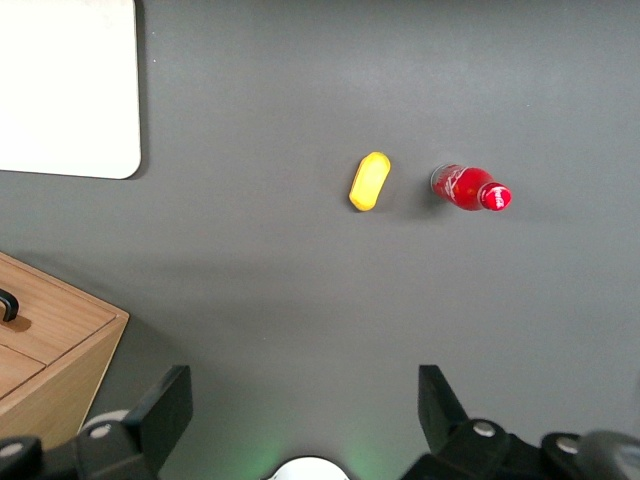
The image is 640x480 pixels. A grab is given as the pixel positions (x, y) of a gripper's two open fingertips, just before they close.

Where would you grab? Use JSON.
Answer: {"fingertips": [[471, 215], [488, 170]]}

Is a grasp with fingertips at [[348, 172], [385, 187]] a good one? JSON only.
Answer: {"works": true}

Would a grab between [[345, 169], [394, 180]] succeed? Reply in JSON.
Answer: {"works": true}

